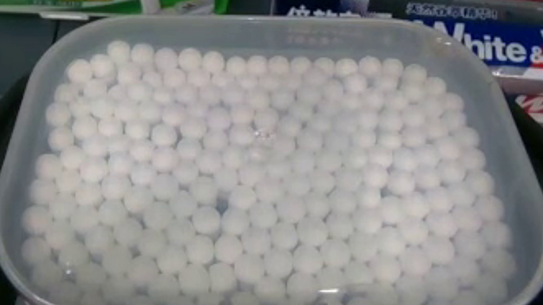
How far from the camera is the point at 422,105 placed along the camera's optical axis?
0.097 metres

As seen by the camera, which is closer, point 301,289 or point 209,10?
point 301,289

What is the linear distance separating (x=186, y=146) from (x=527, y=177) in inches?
2.10

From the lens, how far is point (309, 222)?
0.281 feet

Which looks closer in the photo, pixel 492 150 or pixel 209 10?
pixel 492 150

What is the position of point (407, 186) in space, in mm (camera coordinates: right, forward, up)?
(21, 90, -5)

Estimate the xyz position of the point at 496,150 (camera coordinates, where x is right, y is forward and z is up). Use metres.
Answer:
(0.036, 0.094, 0.001)

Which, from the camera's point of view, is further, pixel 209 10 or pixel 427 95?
pixel 209 10

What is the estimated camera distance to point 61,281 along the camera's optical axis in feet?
0.250

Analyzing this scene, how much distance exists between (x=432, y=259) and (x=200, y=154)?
38 millimetres

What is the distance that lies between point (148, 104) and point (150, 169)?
0.012 meters

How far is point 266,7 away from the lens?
0.332m

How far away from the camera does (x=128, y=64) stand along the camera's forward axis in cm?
9.3

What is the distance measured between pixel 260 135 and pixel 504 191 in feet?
0.130

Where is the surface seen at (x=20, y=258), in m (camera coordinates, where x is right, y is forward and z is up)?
(-0.037, 0.076, -0.016)

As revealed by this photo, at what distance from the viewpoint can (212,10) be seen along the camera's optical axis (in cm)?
32.2

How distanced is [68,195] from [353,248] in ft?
0.146

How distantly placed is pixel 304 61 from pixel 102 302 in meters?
0.053

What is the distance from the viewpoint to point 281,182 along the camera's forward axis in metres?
0.088

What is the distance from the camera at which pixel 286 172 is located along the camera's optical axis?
89 millimetres

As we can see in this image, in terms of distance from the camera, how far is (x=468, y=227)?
88mm
